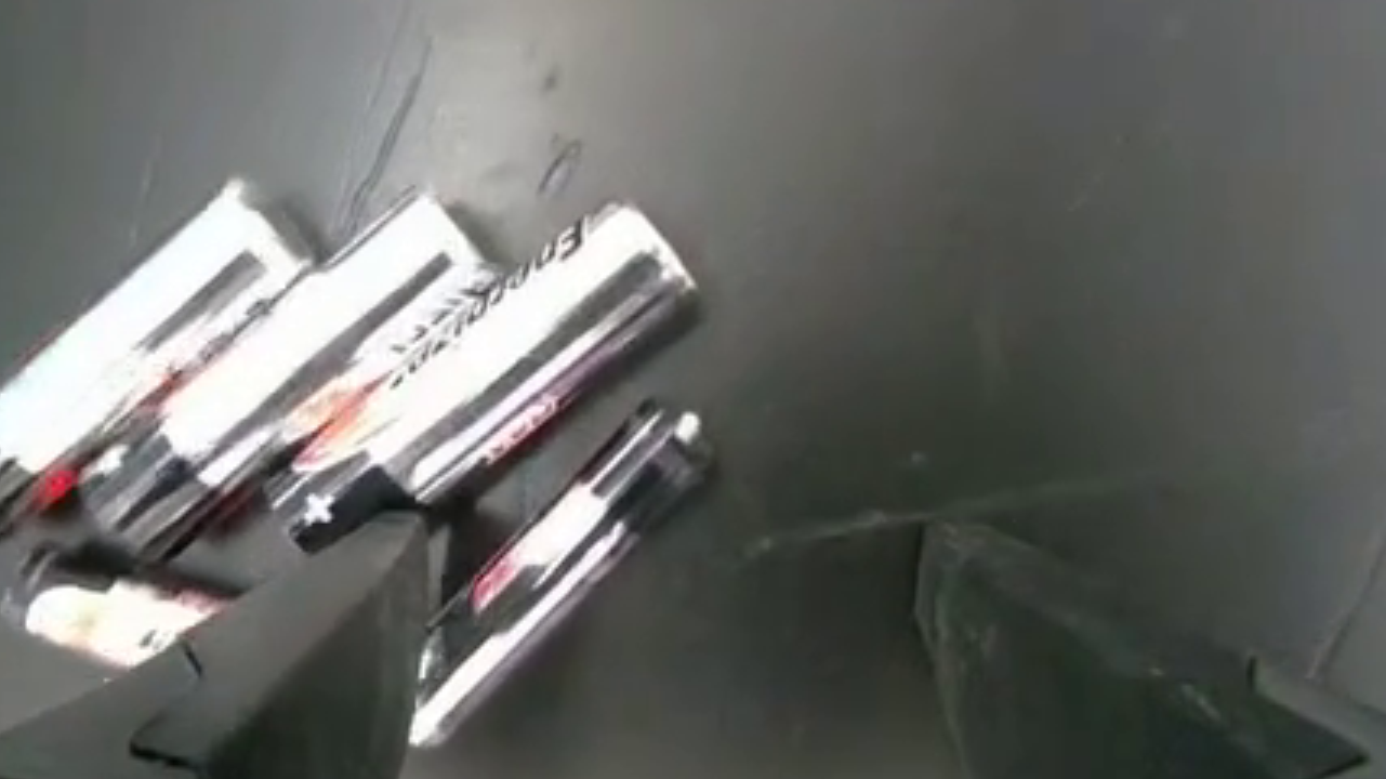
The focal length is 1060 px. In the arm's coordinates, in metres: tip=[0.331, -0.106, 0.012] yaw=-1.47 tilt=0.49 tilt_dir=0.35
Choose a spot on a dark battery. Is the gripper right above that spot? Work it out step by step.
Dark battery: at (654, 459)
Where the gripper would land: (682, 568)
Offset right in the picture ≈ -0.002 m
Offset up in the picture ≈ 0.011 m
Picture right, in the arm's axes = (cos(yaw), sin(yaw)) = (cos(-1.47), sin(-1.47)) = (0.101, -0.995)
Picture up, in the arm's axes = (-sin(yaw), cos(yaw)) = (0.995, 0.101)
Move = offset right × picture right + offset up × picture up = -0.002 × (0.101, -0.995) + 0.011 × (0.995, 0.101) = (0.011, 0.003) m
New position = tip + move = (0.331, -0.106) + (0.011, 0.003) = (0.342, -0.103) m
Distance to move = √(0.011² + 0.003²) = 0.011 m
Lined up (within 0.02 m)? 0.011 < 0.02, so yes
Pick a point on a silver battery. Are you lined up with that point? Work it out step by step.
Silver battery: at (228, 264)
Where the gripper would land: (682, 568)
Offset right in the picture ≈ -0.049 m
Offset up in the picture ≈ 0.033 m
Picture right, in the arm's axes = (cos(yaw), sin(yaw)) = (cos(-1.47), sin(-1.47)) = (0.101, -0.995)
Picture up, in the arm's axes = (-sin(yaw), cos(yaw)) = (0.995, 0.101)
Move = offset right × picture right + offset up × picture up = -0.049 × (0.101, -0.995) + 0.033 × (0.995, 0.101) = (0.028, 0.052) m
New position = tip + move = (0.331, -0.106) + (0.028, 0.052) = (0.359, -0.054) m
Distance to move = √(0.028² + 0.052²) = 0.059 m
Lined up (within 0.02 m)? 0.059 ≥ 0.02, so no
